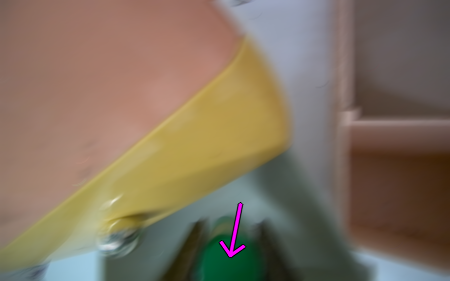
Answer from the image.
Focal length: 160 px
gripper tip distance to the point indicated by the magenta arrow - 25 mm
